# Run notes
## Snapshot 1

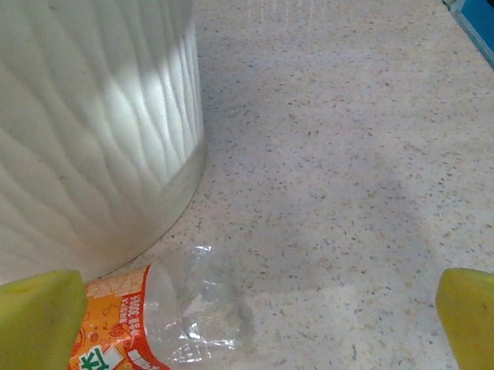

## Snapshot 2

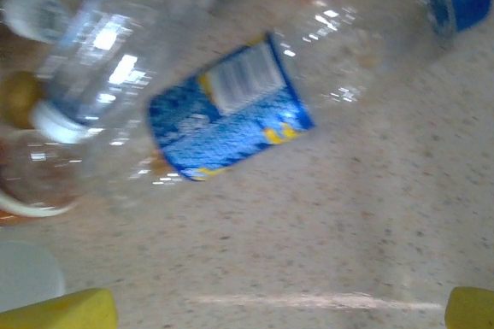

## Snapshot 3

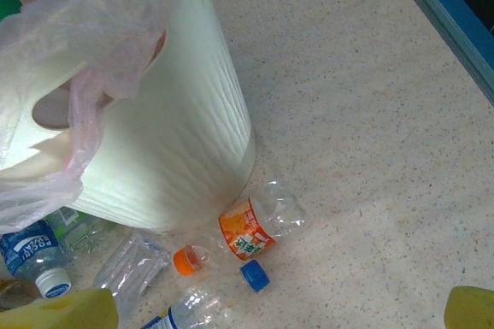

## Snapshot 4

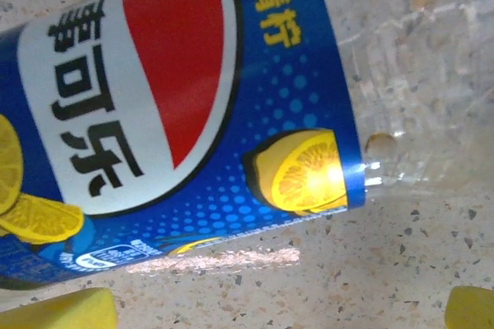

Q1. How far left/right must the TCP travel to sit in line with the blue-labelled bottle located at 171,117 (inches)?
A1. left: 0.7

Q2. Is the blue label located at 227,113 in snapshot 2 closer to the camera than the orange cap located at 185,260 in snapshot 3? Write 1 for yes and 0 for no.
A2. 1

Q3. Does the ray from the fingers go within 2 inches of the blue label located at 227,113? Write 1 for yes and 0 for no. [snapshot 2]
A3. 1

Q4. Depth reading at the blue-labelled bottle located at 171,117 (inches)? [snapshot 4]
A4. 1.9

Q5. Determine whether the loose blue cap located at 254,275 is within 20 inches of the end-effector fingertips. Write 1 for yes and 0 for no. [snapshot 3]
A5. 1

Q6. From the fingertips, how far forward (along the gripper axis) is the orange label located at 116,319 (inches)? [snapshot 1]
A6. 2.0

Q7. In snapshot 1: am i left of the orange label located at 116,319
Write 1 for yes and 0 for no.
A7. 0

